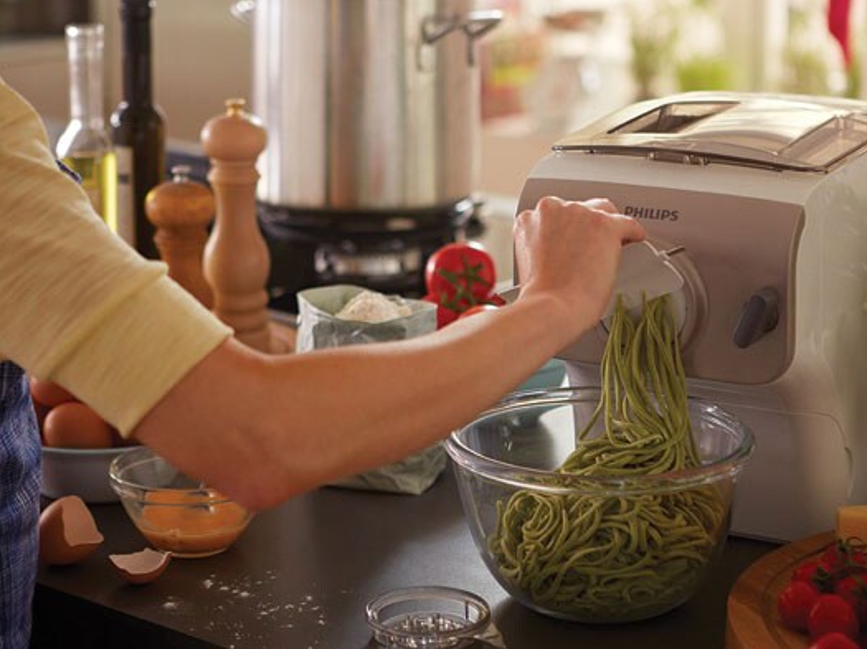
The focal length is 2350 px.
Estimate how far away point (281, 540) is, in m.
1.795
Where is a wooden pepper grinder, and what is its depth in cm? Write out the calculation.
Location: (238, 225)
Edge pixels: (232, 99), (248, 344)
Size in pixels = √((248 − 232)² + (344 − 99)²) = 246 px
Actual size ≈ 21.4 cm
Distance = focal length × actual size ÷ size in pixels = 2350 × 21.4 ÷ 246 = 204.4 cm
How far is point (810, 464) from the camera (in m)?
1.733
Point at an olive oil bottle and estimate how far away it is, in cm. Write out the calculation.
Location: (90, 123)
Edge pixels: (78, 23), (113, 230)
Size in pixels = √((113 − 78)² + (230 − 23)²) = 210 px
Actual size ≈ 19.2 cm
Distance = focal length × actual size ÷ size in pixels = 2350 × 19.2 ÷ 210 = 214.9 cm
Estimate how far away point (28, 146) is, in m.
1.353
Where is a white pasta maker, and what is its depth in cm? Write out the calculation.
Location: (773, 278)
Edge pixels: (701, 93), (866, 502)
Size in pixels = √((866 − 701)² + (502 − 93)²) = 441 px
Actual size ≈ 32.3 cm
Distance = focal length × actual size ÷ size in pixels = 2350 × 32.3 ÷ 441 = 172.1 cm
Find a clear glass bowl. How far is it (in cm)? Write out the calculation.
Location: (592, 514)
Edge pixels: (456, 478), (724, 537)
Size in pixels = √((724 − 456)² + (537 − 478)²) = 274 px
Actual size ≈ 19.1 cm
Distance = focal length × actual size ÷ size in pixels = 2350 × 19.1 ÷ 274 = 163.8 cm
